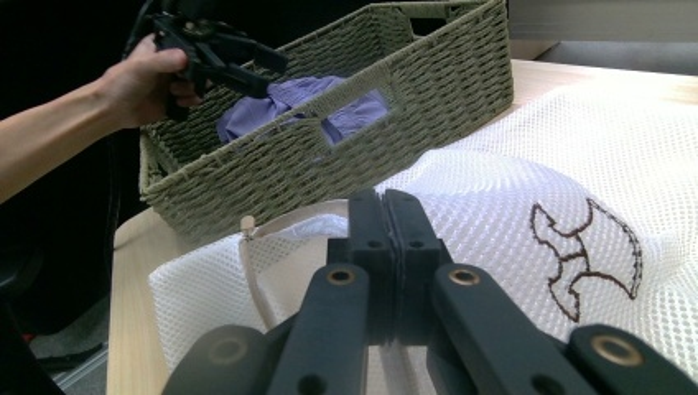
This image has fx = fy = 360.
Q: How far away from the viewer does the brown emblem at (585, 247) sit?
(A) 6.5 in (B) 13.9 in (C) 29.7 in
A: A
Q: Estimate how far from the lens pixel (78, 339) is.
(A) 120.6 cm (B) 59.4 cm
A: A
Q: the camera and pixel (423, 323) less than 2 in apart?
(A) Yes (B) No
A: B
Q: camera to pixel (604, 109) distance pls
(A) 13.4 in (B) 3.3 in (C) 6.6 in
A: A
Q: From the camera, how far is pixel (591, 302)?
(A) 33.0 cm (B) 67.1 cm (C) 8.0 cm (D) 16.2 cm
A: D
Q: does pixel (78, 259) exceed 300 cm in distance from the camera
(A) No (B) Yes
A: A
